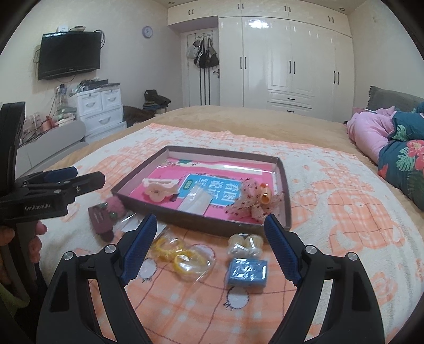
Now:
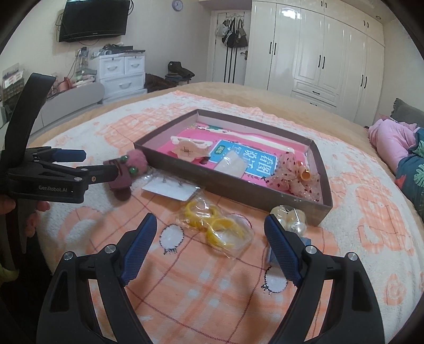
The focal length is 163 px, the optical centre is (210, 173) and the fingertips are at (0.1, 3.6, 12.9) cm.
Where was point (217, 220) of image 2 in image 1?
[181, 253]
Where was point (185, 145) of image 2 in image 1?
[154, 186]
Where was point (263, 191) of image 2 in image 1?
[222, 223]
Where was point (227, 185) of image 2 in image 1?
[190, 221]
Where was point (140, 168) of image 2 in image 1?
[118, 212]
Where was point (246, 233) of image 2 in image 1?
[207, 261]
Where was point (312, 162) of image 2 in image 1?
[279, 180]
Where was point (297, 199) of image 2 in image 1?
[255, 225]
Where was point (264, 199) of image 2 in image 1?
[225, 228]
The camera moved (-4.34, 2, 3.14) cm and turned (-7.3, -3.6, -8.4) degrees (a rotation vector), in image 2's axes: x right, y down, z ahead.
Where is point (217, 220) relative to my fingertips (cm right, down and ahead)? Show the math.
Match in image 1: (181, 253)
Lens distortion: too large to triangulate
Depth ≈ 15.8 cm
Right of the camera = (x - centre x) × depth / focal length = (217 - 210) × 15.8 / 163 = 0.7 cm
Down from the camera = (y - centre y) × depth / focal length = (220 - 173) × 15.8 / 163 = 4.6 cm
Offset = (right, down, depth) - fingertips = (0.7, 4.6, 15.8) - (0.1, 3.6, 12.9) = (0.6, 1.0, 2.9) cm
Between the fingers? no
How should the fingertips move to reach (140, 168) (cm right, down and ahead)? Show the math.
Match in image 1: (118, 212)
Lens distortion: too large to triangulate
Depth ≈ 21.8 cm
Right of the camera ≈ -10.1 cm
Down from the camera ≈ -0.8 cm
Offset = (right, down, depth) - fingertips = (-10.1, -0.8, 21.8) - (0.1, 3.6, 12.9) = (-10.2, -4.4, 8.9) cm
Between the fingers? no
